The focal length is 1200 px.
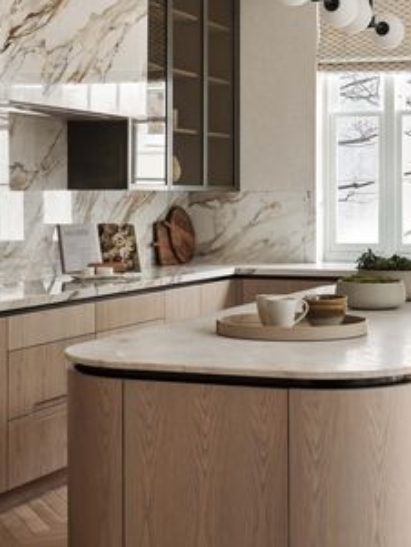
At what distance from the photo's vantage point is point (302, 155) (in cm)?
743

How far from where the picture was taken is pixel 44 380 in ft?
16.5

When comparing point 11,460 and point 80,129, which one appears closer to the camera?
point 11,460

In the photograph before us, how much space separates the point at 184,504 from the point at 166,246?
4.33m

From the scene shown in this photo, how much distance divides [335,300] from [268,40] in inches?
160

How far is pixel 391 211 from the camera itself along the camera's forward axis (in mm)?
7452

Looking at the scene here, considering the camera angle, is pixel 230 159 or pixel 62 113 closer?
pixel 62 113

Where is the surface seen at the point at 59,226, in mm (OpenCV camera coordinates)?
(-735, -238, 6056)

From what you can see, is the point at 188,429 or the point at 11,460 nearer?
the point at 188,429

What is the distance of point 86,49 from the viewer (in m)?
5.42

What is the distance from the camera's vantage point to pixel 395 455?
9.62ft

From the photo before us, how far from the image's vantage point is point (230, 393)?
2953 millimetres

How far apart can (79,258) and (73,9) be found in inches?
55.6

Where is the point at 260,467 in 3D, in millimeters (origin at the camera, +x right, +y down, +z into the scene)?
(134, 468, 2940)

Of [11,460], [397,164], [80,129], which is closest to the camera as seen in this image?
[11,460]

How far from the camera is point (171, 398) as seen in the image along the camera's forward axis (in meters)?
3.00

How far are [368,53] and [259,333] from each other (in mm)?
4249

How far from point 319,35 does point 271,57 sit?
325 mm

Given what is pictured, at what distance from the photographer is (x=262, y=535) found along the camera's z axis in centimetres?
295

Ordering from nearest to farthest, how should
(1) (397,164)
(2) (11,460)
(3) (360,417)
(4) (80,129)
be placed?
(3) (360,417), (2) (11,460), (4) (80,129), (1) (397,164)

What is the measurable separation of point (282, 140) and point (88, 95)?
2.23 meters

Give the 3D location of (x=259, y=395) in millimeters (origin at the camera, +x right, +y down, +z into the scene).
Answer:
(130, 293, 2929)

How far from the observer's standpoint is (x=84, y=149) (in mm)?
6188
